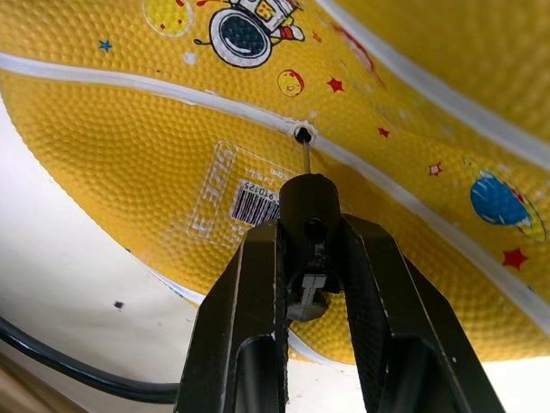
### Report the depth value at pixel (253,295). (in centimeters)
6.7

### Can you tell how far the barcode label at (248,198) is from the camera? (in centimeters)
11.9

### How far does the camera sit from pixel (416,277)? (in centimeters)
7.1

### closer one? the small black fitting at (303,202) / pixel (141,319)
small black fitting at (303,202)

### Which has the lower depth value, pixel (531,218) or pixel (231,20)?
pixel (531,218)

